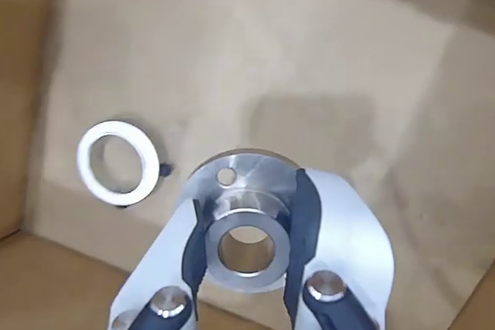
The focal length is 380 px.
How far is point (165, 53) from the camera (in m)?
0.206
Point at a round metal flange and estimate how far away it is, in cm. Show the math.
Location: (240, 189)
Edges: (230, 288), (243, 150)
Apparent span = √((243 - 230)² + (288 - 150)²) = 139 px
Actual span ≈ 4.8 cm
Depth = focal length × actual span / apparent span = 380 × 4.8 / 139 = 13.1 cm
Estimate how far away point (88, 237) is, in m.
0.253
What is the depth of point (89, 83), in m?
0.219
